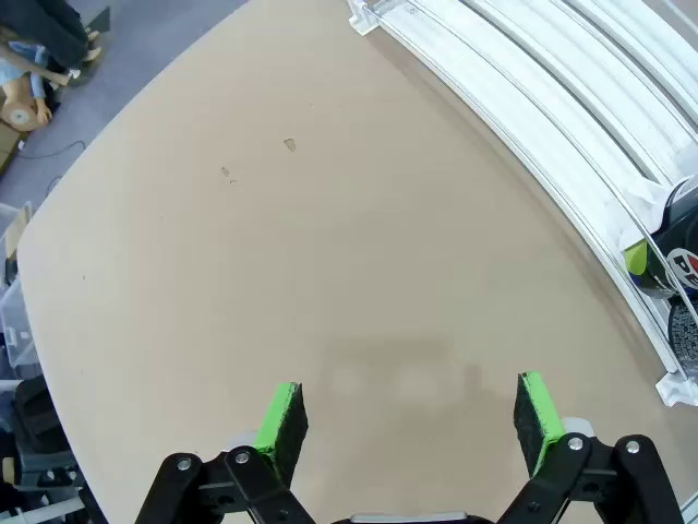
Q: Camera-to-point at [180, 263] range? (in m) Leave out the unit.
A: 0.300
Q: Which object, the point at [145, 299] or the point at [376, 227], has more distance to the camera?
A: point at [145, 299]
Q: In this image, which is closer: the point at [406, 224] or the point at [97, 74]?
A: point at [406, 224]
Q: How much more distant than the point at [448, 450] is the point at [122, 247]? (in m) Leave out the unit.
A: 0.095
